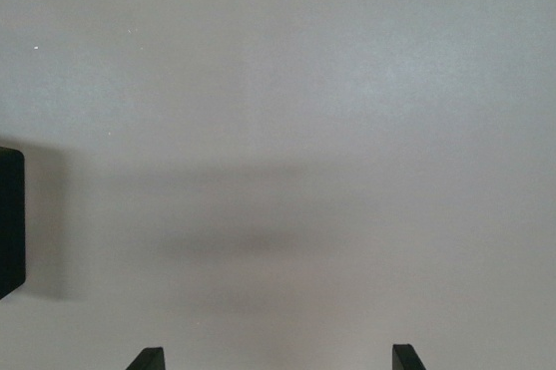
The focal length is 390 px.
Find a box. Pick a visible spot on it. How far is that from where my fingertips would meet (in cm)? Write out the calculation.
Where the fingertips would meet: pixel (279, 352), depth ≈ 16.4 cm
Box: pixel (1, 219), depth ≈ 54.2 cm
Forward = object depth - fingertip depth = 54.2 - 16.4 = 37.8 cm
Right of the fingertips ≈ -41.9 cm
Down from the fingertips ≈ -4.9 cm
Total distance = √(forward² + right² + down²) = √(37.8² + (-41.9)² + (-4.9)²) = 56.6 cm
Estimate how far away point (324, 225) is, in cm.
57.0
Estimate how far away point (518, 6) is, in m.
0.485
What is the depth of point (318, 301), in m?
0.599
